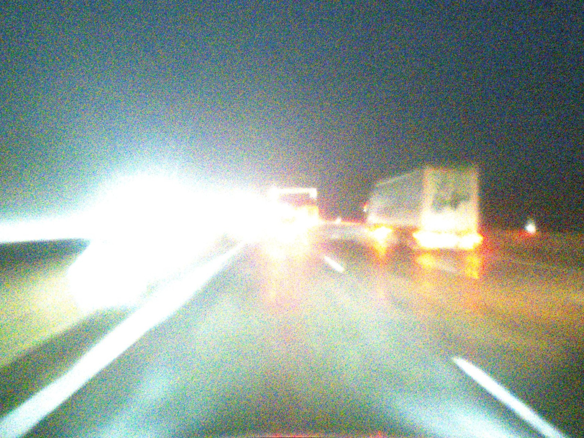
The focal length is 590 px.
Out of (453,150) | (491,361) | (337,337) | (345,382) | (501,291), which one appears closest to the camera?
(345,382)

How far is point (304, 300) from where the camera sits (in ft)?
35.1

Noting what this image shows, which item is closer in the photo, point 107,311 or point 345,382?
point 345,382

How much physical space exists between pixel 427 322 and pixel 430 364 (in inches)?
105

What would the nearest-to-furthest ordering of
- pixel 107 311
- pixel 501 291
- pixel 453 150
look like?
1. pixel 107 311
2. pixel 501 291
3. pixel 453 150

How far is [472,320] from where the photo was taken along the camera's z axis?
9.21m

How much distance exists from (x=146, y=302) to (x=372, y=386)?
6088 mm

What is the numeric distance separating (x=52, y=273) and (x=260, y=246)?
23.2 meters

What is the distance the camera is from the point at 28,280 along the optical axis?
716 centimetres

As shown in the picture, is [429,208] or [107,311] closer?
[107,311]

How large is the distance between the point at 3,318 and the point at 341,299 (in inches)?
248

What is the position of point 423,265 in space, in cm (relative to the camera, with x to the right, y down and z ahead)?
(596, 199, 2668)

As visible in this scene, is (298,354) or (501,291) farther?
(501,291)

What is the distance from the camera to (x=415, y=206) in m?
26.7

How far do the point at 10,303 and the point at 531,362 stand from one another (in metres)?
5.90

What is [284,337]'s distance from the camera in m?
7.48

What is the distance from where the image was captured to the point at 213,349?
6.91 m

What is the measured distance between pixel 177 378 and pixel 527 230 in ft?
89.1

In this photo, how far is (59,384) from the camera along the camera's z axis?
539 centimetres

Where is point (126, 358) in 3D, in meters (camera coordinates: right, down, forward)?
(-1.91, 1.54, 6.79)

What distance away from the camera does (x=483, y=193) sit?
26601 mm

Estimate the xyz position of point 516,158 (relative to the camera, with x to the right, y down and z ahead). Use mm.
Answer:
(9380, -2428, 24699)

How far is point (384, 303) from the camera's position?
10912 millimetres
